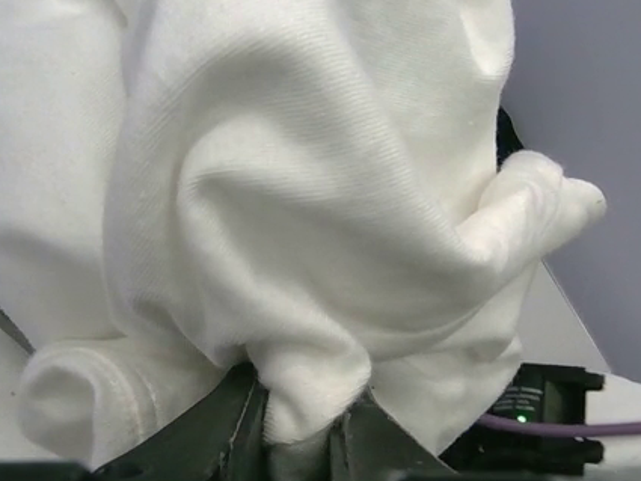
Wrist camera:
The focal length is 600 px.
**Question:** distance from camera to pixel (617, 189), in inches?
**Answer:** 32.6 inches

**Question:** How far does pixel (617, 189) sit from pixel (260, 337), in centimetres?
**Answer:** 84.3 centimetres

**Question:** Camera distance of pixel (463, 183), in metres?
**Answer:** 0.130 metres

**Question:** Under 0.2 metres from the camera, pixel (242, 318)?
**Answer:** yes

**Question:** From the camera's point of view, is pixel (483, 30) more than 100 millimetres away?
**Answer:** yes

